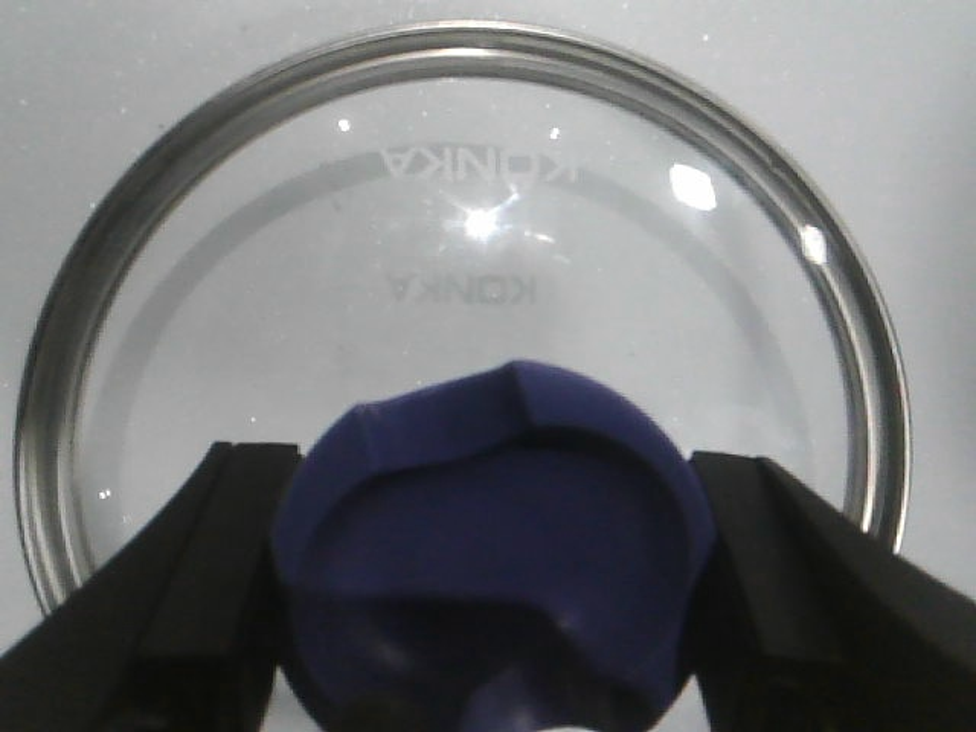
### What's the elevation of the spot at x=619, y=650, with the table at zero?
About 9.2 centimeters

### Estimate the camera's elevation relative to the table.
About 17.2 centimeters

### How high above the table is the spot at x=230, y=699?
About 9.8 centimeters

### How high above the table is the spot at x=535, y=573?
About 9.1 centimeters

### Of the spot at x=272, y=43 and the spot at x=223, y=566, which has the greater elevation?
The spot at x=223, y=566

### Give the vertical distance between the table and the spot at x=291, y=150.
About 0.0 centimeters

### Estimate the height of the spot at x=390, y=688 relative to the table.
About 9.2 centimeters

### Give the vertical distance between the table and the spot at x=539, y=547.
About 9.0 centimeters

